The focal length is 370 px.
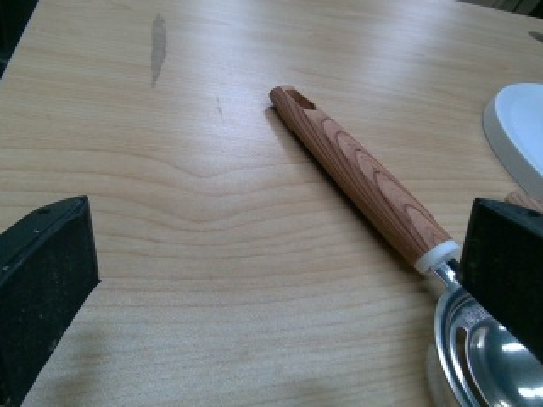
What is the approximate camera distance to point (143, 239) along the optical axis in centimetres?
12.9

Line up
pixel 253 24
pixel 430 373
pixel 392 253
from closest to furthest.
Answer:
pixel 430 373 < pixel 392 253 < pixel 253 24

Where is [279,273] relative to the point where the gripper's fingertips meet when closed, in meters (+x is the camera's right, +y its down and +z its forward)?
(0.003, 0.018, 0.023)

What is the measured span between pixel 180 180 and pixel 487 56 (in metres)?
0.355

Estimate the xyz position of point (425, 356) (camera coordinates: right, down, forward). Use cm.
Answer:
(5.3, 5.3, 13.2)

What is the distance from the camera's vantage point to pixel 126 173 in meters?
0.147

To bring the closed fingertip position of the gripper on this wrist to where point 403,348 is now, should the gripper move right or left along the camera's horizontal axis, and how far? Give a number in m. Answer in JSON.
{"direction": "right", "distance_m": 0.046}

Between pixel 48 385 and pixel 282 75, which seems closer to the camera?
pixel 48 385

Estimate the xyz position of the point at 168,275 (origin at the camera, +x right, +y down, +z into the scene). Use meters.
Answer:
(-0.035, 0.025, 0.123)

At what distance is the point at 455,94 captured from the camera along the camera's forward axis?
0.290 metres

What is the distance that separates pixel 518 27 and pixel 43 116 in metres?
0.553

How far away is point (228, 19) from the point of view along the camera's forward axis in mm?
272

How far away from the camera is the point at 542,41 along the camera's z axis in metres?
0.466

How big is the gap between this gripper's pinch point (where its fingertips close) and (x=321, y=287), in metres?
0.039

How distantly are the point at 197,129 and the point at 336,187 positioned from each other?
0.238 ft

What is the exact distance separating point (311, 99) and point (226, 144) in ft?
0.253

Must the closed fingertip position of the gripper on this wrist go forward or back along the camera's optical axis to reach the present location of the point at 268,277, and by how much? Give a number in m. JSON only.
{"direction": "forward", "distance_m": 0.021}

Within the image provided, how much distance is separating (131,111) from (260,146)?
6.5 centimetres

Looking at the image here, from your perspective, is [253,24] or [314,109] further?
[253,24]

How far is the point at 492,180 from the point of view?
0.731 feet

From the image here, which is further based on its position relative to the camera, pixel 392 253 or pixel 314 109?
pixel 314 109

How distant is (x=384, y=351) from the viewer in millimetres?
128

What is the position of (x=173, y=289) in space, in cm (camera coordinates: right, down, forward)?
(-3.3, 2.9, 12.1)

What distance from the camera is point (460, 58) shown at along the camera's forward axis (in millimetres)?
348

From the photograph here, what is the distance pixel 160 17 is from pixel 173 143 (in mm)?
131

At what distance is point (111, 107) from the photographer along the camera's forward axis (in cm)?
17.1

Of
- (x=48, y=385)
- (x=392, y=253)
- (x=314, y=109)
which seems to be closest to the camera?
(x=48, y=385)
